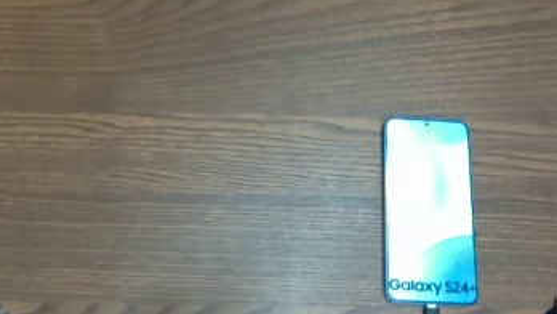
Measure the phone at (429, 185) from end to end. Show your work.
Actual span ≈ 15.9 cm
Endpoints: (429, 118), (431, 303)
Apparent span = √((431 - 429)² + (303 - 118)²) = 185 px
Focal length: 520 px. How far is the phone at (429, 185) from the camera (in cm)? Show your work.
Depth = focal length · actual span / apparent span = 520 · 15.9 / 185 = 44.7 cm
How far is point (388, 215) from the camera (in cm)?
44.4
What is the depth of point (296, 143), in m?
0.462
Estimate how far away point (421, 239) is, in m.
0.438
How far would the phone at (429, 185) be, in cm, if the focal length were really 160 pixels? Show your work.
Depth = focal length · actual span / apparent span = 160 · 15.9 / 185 = 13.8 cm
